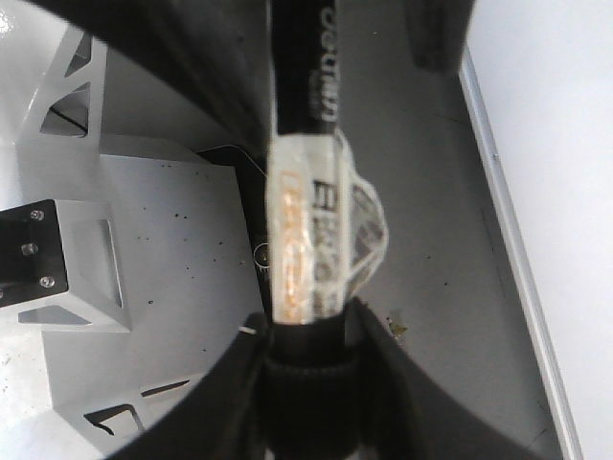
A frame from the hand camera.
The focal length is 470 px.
How far off is pixel (400, 382) from pixel (54, 438) in centimeters? Roughly is fine.
47 centimeters
How far off is pixel (296, 103) from pixel (581, 35) in centimeters? Roughly is fine.
32 centimeters
How far off is pixel (228, 388) from pixel (506, 333) in centimeters? Roughly is fine.
106 centimeters
What is the depth value of pixel (228, 388) in centimeters? Roughly is fine.
8 centimeters
Estimate depth: pixel (400, 382). In centimeters, please. Roughly is fine.
8 centimeters
i need the depth for pixel (453, 145)
In centimeters, please. Roughly is fine.
108 centimeters
Could you estimate how far pixel (581, 35) is from the camera in centimeters? Roughly is fine.
32 centimeters
